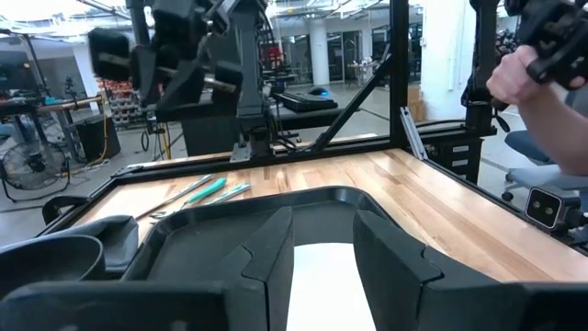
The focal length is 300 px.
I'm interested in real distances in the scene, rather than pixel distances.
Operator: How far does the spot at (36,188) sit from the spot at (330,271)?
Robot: roughly 414.1cm
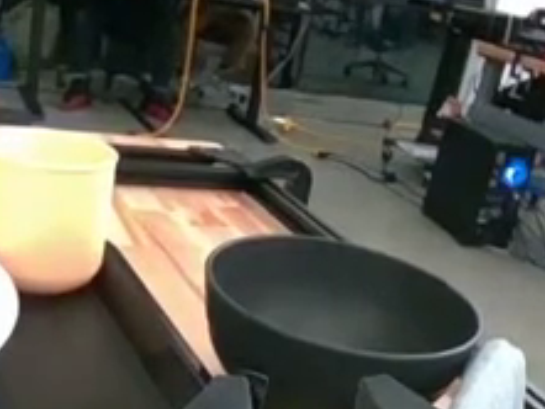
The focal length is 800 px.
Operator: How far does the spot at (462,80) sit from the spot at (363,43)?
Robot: roughly 80.5cm
